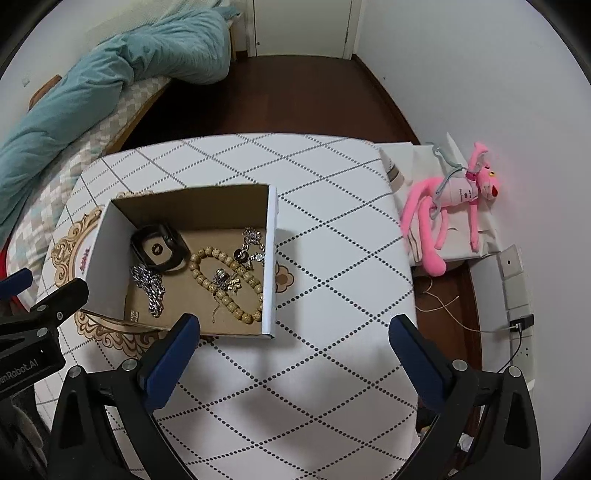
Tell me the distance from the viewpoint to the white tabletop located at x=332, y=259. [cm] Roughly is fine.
24
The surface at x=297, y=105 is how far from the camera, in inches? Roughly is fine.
43
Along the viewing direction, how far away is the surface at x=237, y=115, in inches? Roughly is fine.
41
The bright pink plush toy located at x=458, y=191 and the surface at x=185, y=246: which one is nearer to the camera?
surface at x=185, y=246
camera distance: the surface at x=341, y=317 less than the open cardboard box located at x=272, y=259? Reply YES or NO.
NO
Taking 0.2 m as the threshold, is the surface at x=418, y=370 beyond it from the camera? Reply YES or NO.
NO
